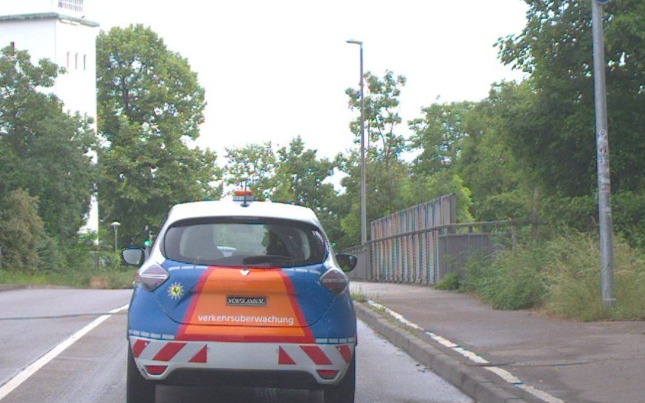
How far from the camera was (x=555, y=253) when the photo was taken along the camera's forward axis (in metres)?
36.8

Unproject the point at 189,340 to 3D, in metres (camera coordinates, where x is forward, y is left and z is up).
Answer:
(17.58, 0.93, -0.96)

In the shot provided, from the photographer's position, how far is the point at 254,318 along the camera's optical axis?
1762cm

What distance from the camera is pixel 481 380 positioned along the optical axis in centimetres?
2168

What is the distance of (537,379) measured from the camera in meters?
20.6

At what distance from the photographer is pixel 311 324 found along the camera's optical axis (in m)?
17.7

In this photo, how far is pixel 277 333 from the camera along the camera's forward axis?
17.7 metres

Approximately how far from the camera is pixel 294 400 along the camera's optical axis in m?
17.7

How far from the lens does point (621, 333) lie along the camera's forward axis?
89.4ft

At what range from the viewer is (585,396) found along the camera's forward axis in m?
18.5
